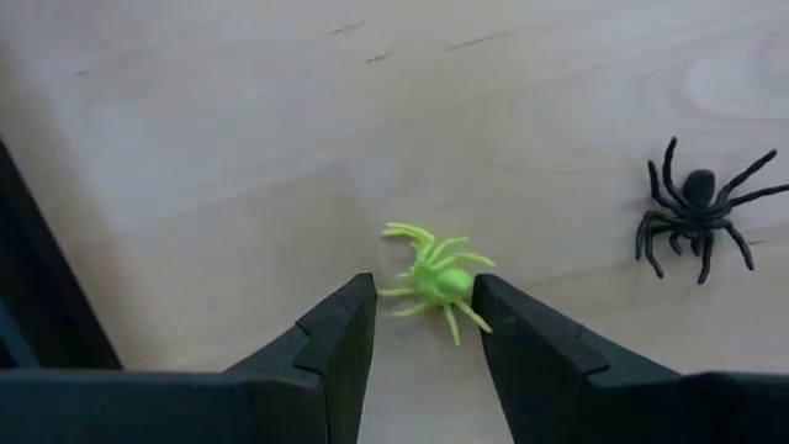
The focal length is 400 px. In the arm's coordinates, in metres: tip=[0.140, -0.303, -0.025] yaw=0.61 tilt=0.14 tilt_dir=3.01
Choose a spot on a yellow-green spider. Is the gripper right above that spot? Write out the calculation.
Yellow-green spider: pixel (441, 281)
Where the gripper would land: (433, 294)
Gap right in the picture ≈ 0.003 m
Gap up in the picture ≈ 0.009 m
Picture right, in the arm's axes = (cos(yaw), sin(yaw)) = (cos(0.61), sin(0.61)) = (0.820, 0.573)
Picture up, in the arm's axes = (-sin(yaw), cos(yaw)) = (-0.573, 0.820)
Move = gap right * picture right + gap up * picture up = 0.003 * (0.820, 0.573) + 0.009 * (-0.573, 0.820) = (-0.003, 0.009) m
Target = tip + move = (0.140, -0.303) + (-0.003, 0.009) = (0.137, -0.294) m
Distance to move = sqrt((-0.003)^2 + 0.009^2) = 0.009 m
Lined up (within 0.02 m)? 0.009 < 0.02, so yes
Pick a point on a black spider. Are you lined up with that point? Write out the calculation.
Black spider: pixel (699, 216)
Where the gripper would land: (433, 294)
Gap right in the picture ≈ 0.057 m
Gap up in the picture ≈ 0.026 m
Picture right, in the arm's axes = (cos(yaw), sin(yaw)) = (cos(0.61), sin(0.61)) = (0.820, 0.573)
Picture up, in the arm's axes = (-sin(yaw), cos(yaw)) = (-0.573, 0.820)
Move = gap right * picture right + gap up * picture up = 0.057 * (0.820, 0.573) + 0.026 * (-0.573, 0.820) = (0.032, 0.054) m
Target = tip + move = (0.140, -0.303) + (0.032, 0.054) = (0.172, -0.249) m
Distance to move = sqrt(0.032^2 + 0.054^2) = 0.063 m
Lined up (within 0.02 m)? 0.063 >= 0.02, so no
